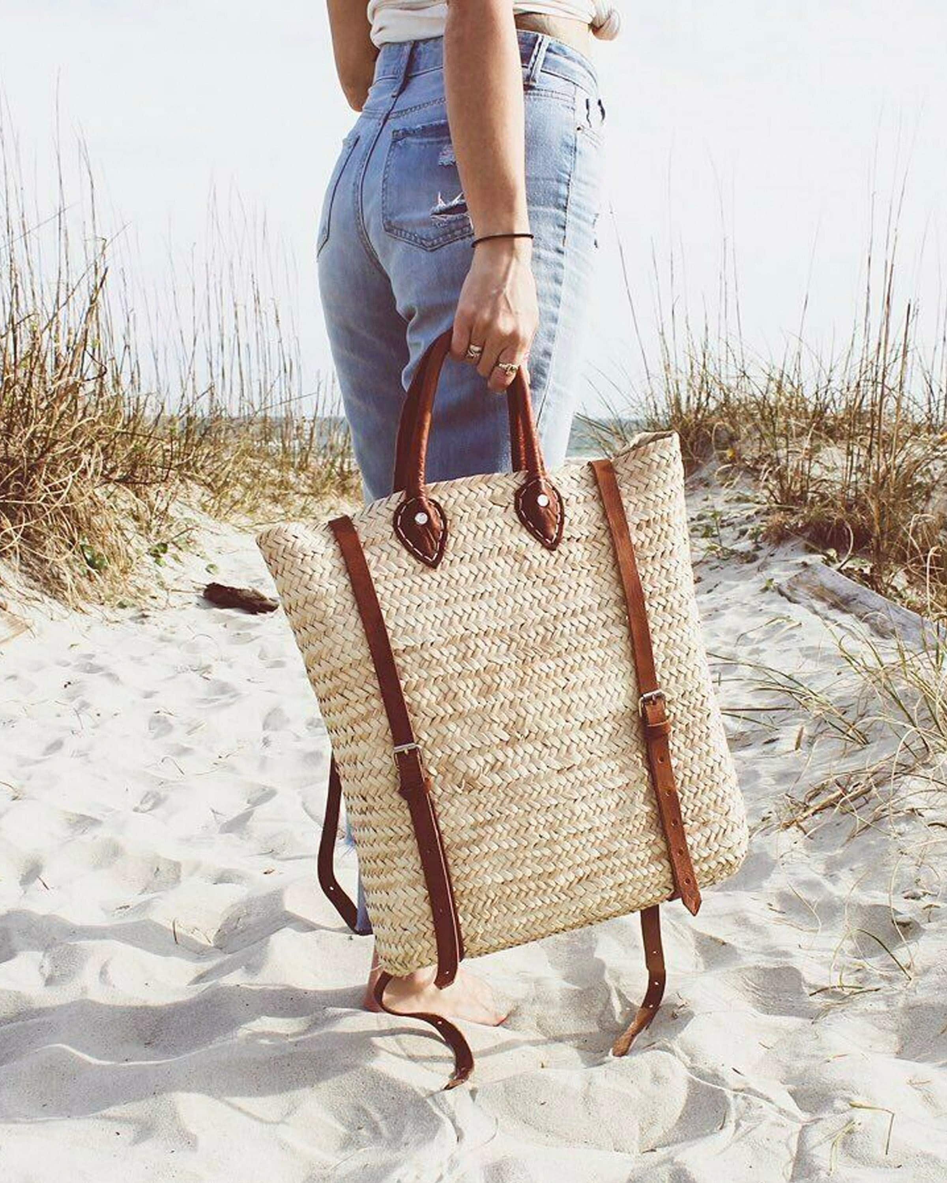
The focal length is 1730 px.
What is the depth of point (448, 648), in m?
1.50
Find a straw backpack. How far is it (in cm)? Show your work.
Position in the image: (513, 700)
Edges: (448, 334), (613, 1049)
Span in the image = sqrt((613 - 448)**2 + (1049 - 334)**2) = 734 px
True span ~ 64.8 cm
Distance = focal length * true span / span in the image = 1730 * 64.8 / 734 = 152.7 cm
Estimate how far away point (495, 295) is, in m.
1.45
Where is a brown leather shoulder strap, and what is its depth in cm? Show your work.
Position in the image: (404, 755)
Edges: (347, 517), (453, 978)
Span in the image = sqrt((453 - 347)**2 + (978 - 517)**2) = 473 px
True span ~ 40.9 cm
Distance = focal length * true span / span in the image = 1730 * 40.9 / 473 = 149.6 cm
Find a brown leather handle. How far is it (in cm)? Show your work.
Position in the image: (414, 457)
Edges: (410, 386), (549, 549)
Span in the image = sqrt((549 - 410)**2 + (549 - 386)**2) = 214 px
True span ~ 18.6 cm
Distance = focal length * true span / span in the image = 1730 * 18.6 / 214 = 150.4 cm
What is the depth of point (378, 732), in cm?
149.9
